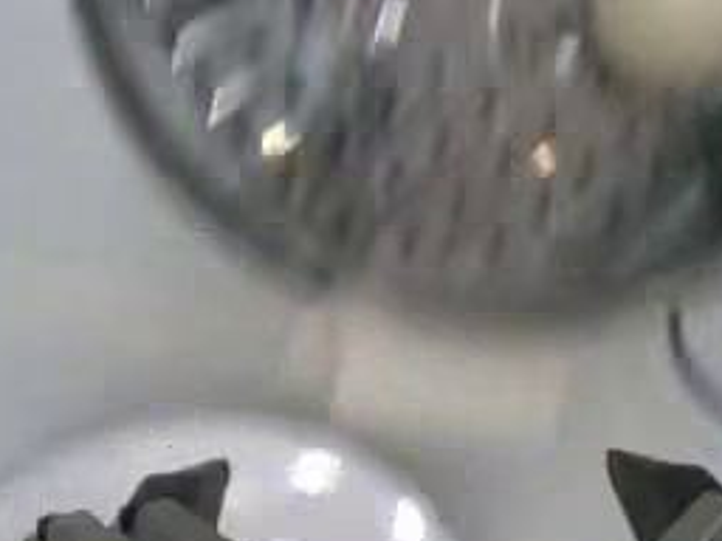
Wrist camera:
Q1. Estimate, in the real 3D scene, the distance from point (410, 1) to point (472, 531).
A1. 12 inches.

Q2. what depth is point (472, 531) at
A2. 20 inches.

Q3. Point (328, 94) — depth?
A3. 14 inches.

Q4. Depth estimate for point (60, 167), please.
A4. 18 inches.

